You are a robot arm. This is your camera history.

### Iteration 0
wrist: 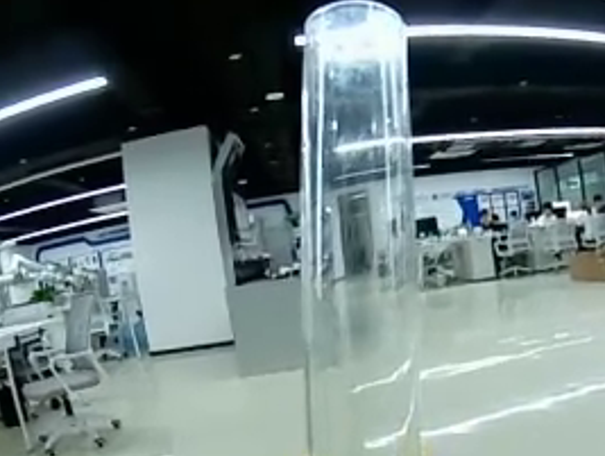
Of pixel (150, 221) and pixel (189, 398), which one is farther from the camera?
Pixel (150, 221).
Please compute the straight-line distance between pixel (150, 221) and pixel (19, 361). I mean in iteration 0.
About 243 cm.

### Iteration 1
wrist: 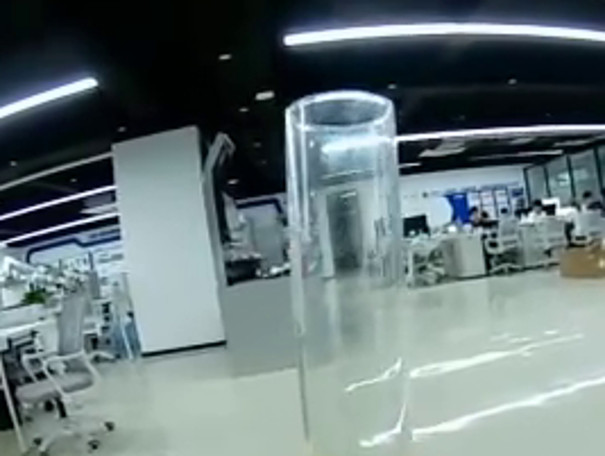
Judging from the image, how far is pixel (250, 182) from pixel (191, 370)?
About 257 cm.
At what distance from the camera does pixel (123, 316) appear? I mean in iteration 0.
About 499 cm.
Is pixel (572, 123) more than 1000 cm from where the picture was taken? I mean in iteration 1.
No.
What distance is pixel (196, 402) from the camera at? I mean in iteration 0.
About 317 cm.
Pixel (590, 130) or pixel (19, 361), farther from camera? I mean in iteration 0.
Pixel (590, 130).
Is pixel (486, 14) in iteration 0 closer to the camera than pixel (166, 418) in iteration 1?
No.
